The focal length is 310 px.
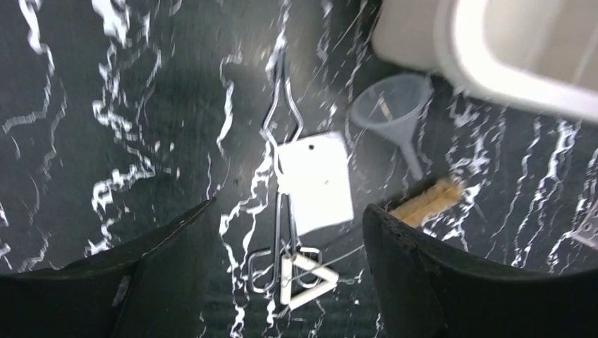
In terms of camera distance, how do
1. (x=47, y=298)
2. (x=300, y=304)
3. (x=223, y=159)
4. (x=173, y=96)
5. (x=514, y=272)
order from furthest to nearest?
(x=300, y=304), (x=223, y=159), (x=173, y=96), (x=514, y=272), (x=47, y=298)

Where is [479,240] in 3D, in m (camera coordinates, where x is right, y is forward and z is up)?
(0.215, 0.348, -0.079)

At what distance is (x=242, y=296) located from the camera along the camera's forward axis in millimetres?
316

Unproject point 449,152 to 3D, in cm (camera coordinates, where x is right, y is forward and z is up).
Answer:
(15.8, 30.6, 2.0)

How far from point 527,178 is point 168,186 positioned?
37.5cm

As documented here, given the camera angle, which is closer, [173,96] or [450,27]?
[450,27]

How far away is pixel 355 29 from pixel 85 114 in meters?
0.230

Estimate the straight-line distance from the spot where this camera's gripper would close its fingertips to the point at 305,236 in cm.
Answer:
16.6

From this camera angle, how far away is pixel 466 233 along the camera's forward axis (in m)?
0.342

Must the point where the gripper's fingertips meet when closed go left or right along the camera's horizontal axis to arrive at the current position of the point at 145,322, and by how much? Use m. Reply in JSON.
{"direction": "left", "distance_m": 0.036}

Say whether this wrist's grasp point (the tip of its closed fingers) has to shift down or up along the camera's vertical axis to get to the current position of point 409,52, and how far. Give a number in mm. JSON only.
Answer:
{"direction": "up", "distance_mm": 97}

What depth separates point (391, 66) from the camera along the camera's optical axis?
0.269m

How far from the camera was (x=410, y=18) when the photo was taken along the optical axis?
19.0 cm

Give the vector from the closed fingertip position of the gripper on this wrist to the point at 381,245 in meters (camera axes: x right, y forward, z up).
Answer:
(0.037, -0.032, -0.011)

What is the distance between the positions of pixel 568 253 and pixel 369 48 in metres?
0.370

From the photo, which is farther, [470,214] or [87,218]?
[470,214]

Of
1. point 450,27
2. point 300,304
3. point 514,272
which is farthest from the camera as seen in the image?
point 300,304

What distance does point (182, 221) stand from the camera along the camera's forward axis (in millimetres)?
115

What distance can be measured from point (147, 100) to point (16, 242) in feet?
0.563

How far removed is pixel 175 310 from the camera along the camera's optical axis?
0.318 ft

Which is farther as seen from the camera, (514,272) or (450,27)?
(450,27)

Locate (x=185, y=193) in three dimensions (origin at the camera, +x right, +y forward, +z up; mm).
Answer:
(-97, 273, -20)

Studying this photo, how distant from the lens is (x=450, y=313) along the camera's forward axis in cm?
6.7

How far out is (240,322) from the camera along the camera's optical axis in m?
0.326

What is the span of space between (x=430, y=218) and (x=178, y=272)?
0.966 feet

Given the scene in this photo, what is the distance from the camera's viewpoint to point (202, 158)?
0.873ft

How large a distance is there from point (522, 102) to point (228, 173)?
0.706ft
